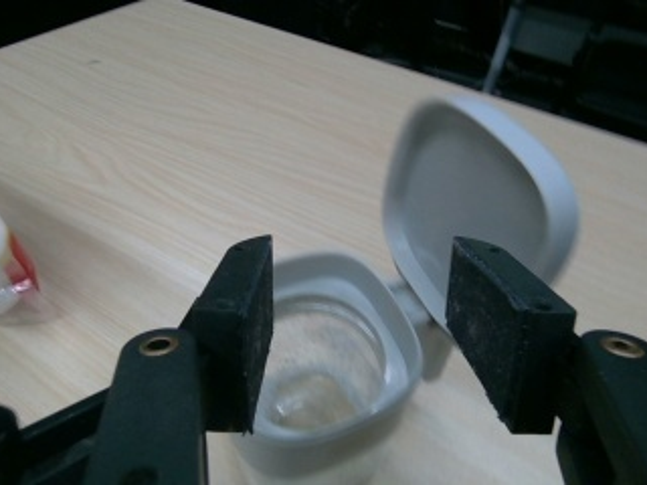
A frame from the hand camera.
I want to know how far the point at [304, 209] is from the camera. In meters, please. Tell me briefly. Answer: The point at [304, 209] sits 0.362 meters from the camera.
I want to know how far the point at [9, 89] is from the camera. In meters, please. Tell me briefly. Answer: The point at [9, 89] sits 0.460 meters from the camera.
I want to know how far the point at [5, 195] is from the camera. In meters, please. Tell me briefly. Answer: The point at [5, 195] sits 0.352 meters from the camera.
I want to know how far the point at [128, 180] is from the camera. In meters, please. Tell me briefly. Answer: The point at [128, 180] sits 0.372 meters from the camera.
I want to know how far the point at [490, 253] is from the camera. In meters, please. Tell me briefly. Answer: The point at [490, 253] sits 0.090 meters from the camera.
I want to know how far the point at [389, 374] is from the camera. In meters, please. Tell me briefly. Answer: The point at [389, 374] sits 0.163 meters from the camera.
